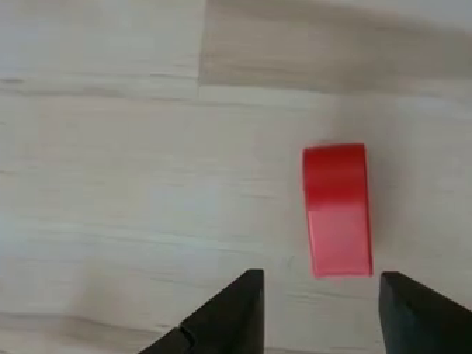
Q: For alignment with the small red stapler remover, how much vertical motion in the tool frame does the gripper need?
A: up 1.9 centimetres
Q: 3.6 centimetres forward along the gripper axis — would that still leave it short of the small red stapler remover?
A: no
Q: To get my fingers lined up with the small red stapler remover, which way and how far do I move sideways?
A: right 0.3 centimetres
